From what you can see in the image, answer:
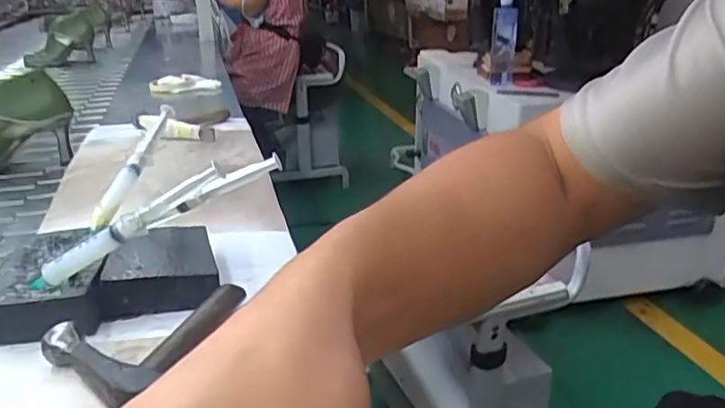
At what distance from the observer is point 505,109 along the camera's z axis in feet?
5.364

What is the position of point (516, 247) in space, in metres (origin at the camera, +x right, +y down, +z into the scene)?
(0.092, 0.026, 0.359)

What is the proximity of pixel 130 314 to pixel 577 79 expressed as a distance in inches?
54.76

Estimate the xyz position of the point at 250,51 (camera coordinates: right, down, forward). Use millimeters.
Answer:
(-453, -617, 2446)

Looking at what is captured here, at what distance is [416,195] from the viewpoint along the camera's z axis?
32.4 centimetres

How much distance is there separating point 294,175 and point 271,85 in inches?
16.19

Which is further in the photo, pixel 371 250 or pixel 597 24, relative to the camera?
pixel 597 24

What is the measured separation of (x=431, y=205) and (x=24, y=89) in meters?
0.793

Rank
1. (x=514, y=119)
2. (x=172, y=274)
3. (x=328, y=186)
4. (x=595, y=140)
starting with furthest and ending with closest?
(x=328, y=186)
(x=514, y=119)
(x=172, y=274)
(x=595, y=140)

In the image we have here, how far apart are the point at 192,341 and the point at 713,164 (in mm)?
335

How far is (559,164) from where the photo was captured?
14.80 inches

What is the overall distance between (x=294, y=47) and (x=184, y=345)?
83.26 inches

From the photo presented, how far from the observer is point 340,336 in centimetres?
20.8

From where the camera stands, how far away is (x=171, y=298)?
472 mm

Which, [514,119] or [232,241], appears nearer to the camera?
[232,241]

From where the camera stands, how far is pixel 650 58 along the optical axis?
33.1cm

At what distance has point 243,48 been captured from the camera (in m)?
2.446

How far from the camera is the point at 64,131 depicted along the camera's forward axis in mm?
949

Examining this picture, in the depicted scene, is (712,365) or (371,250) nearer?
(371,250)

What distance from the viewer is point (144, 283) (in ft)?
1.516

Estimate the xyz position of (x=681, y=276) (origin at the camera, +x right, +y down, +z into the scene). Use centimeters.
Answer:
(98.0, 22.3, 185.8)

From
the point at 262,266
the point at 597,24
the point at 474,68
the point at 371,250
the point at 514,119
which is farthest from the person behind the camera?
the point at 474,68

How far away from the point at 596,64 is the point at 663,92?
4.202 feet
